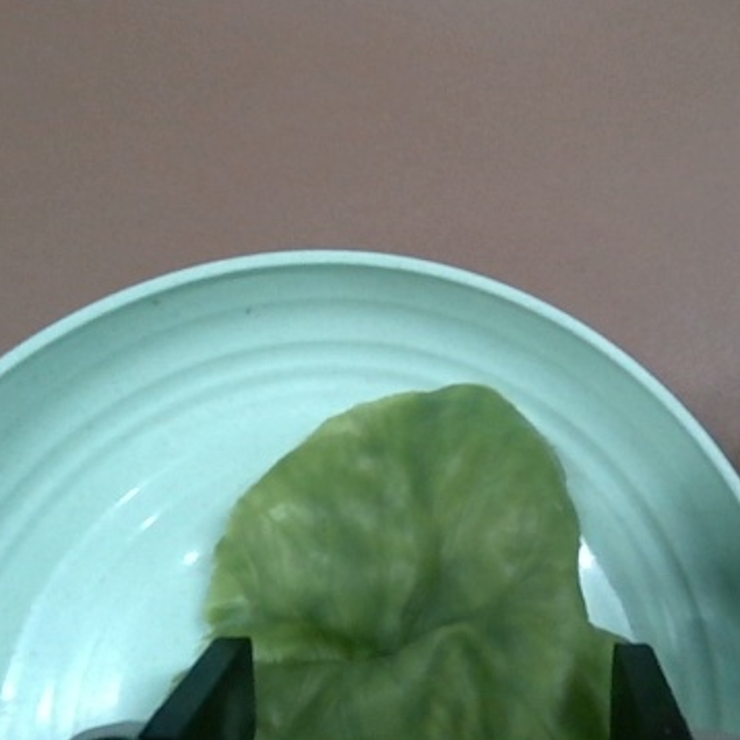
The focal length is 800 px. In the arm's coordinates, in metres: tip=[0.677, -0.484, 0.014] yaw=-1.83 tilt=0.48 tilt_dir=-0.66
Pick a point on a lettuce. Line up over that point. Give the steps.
Lettuce: pixel (414, 610)
Spot straight below the gripper: (431, 696)
Error right in the picture ≈ -0.005 m
Error up in the picture ≈ 0.016 m
Picture right, in the arm's axes = (cos(yaw), sin(yaw)) = (cos(-1.83), sin(-1.83)) = (-0.256, -0.967)
Picture up, in the arm's axes = (-sin(yaw), cos(yaw)) = (0.967, -0.256)
Move = error right · picture right + error up · picture up = -0.005 · (-0.256, -0.967) + 0.016 · (0.967, -0.256) = (0.017, 0.001) m
Target = tip + move = (0.677, -0.484) + (0.017, 0.001) = (0.694, -0.483) m
Length of the move = √(0.017² + 0.001²) = 0.017 m
Lined up already (within 0.02 m)? 0.017 < 0.02, so yes
